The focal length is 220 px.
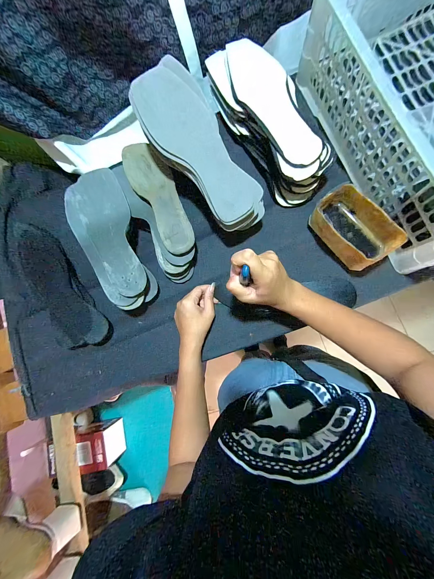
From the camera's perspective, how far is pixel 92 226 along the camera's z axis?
0.394m

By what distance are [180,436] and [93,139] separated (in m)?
0.687

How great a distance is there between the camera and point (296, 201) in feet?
1.299

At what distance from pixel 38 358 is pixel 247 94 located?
63.4cm

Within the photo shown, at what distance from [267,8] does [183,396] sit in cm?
76.4

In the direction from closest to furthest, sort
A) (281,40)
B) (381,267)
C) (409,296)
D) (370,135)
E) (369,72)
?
(369,72)
(370,135)
(381,267)
(281,40)
(409,296)

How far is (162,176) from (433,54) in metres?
0.534

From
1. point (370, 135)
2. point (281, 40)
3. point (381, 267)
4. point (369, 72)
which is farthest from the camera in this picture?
point (281, 40)

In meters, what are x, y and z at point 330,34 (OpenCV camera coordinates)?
(0.169, -0.380, 0.324)

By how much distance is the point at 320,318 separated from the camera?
0.968ft

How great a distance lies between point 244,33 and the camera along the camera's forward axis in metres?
0.453

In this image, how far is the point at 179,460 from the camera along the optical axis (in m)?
0.330

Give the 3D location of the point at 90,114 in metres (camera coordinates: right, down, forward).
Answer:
(-0.299, -0.416, 0.516)

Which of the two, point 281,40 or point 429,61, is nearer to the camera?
point 429,61

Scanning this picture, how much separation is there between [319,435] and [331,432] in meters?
0.011

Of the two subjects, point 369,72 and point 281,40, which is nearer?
point 369,72

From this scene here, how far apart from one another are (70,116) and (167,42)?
259mm

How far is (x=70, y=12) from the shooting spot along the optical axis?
0.400m

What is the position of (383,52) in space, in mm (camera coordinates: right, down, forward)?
(310, -440, 403)

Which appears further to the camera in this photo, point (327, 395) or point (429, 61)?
point (429, 61)

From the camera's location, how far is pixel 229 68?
380mm

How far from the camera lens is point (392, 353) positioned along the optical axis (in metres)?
0.275

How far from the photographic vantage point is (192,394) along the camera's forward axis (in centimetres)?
35.4
